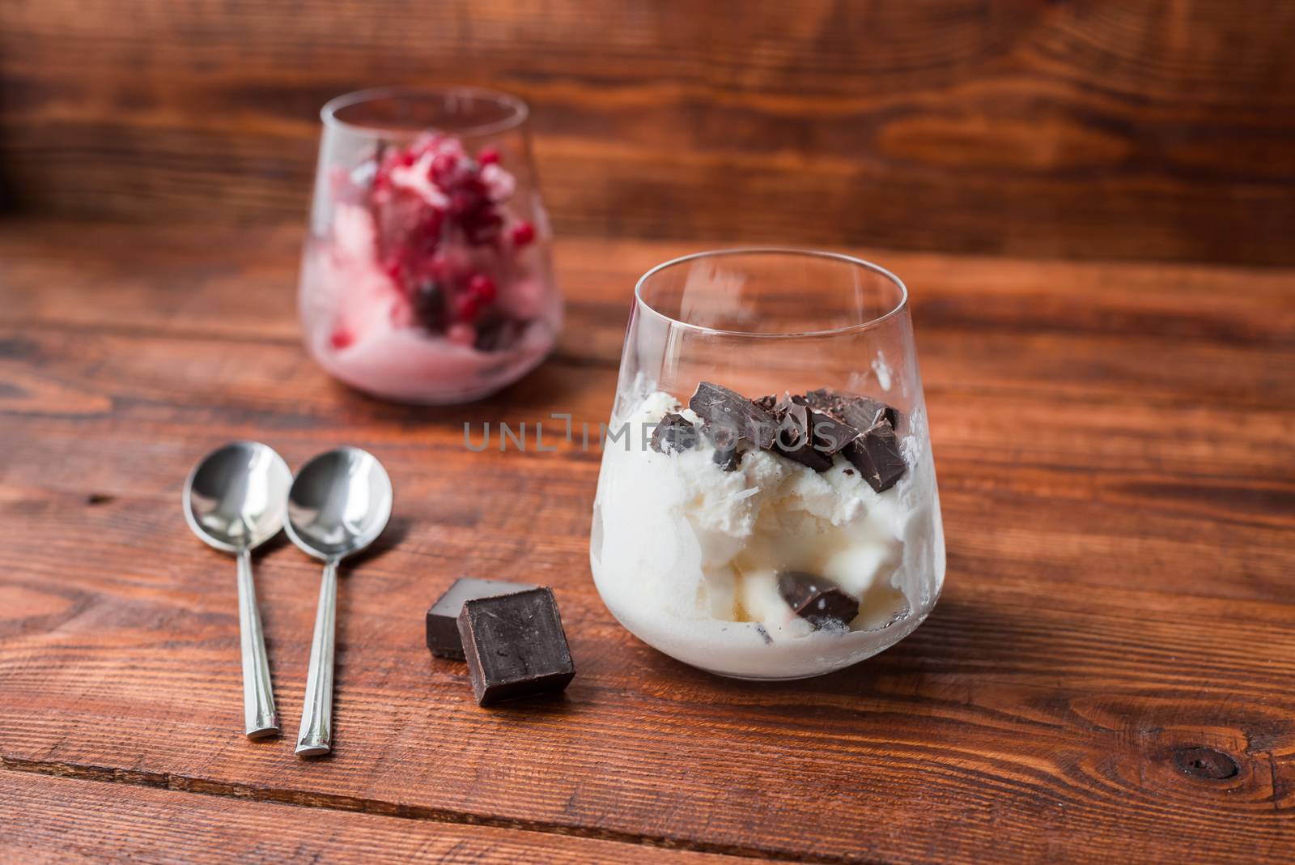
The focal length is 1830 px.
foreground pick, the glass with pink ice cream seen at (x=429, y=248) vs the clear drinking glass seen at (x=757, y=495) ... the clear drinking glass
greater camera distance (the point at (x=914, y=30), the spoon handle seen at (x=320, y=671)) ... the point at (x=914, y=30)
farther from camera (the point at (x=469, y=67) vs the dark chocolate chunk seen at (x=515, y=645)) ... the point at (x=469, y=67)
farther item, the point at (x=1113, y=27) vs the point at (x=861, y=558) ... the point at (x=1113, y=27)
